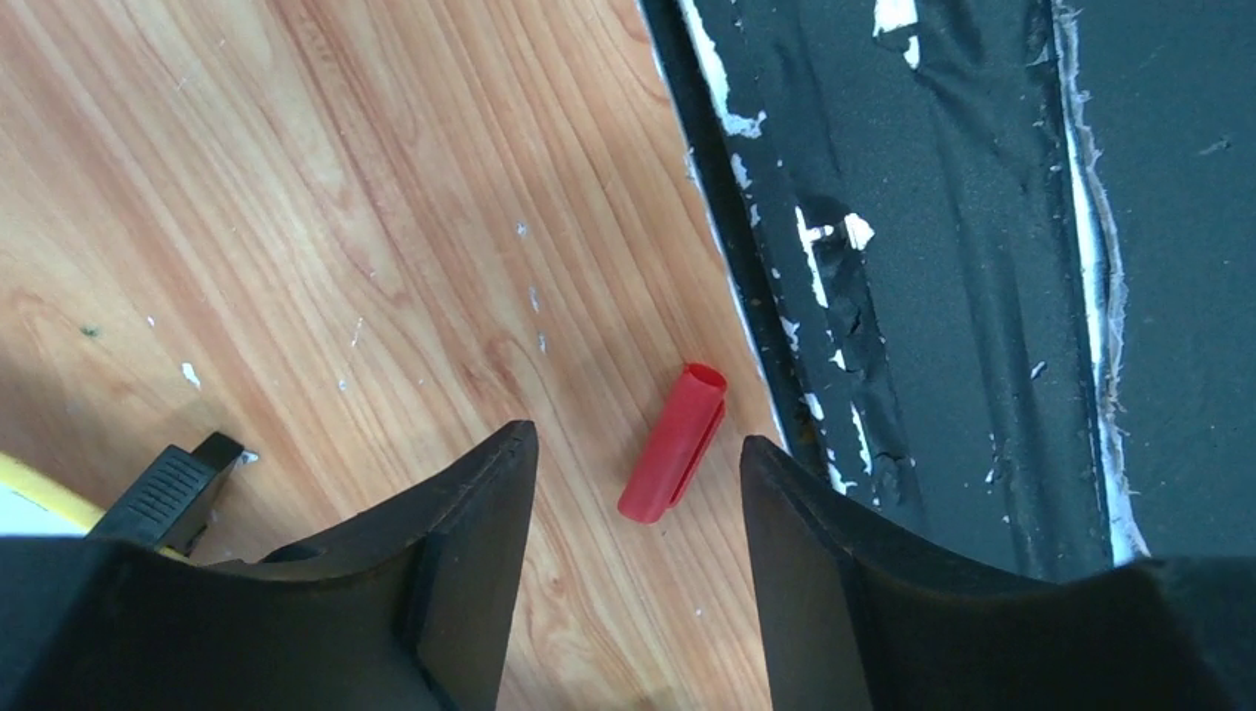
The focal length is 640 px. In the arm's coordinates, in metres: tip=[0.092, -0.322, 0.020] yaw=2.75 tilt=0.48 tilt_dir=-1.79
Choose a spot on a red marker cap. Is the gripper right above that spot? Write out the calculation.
Red marker cap: at (682, 433)
Spot straight below the gripper: (640, 421)
Gap right in the image ≈ 0.011 m
Gap up in the image ≈ 0.002 m
Image right, in the arm's axes = (cos(yaw), sin(yaw)) = (cos(2.75), sin(2.75)) = (-0.924, 0.382)
Image up, in the arm's axes = (-sin(yaw), cos(yaw)) = (-0.382, -0.924)
Move = gap right × image right + gap up × image up = 0.011 × (-0.924, 0.382) + 0.002 × (-0.382, -0.924) = (-0.011, 0.002) m
New position = tip + move = (0.092, -0.322) + (-0.011, 0.002) = (0.081, -0.320) m
Length of the move = √((-0.011)² + 0.002²) = 0.011 m
Lined up (within 0.02 m)? 0.011 < 0.02, so yes
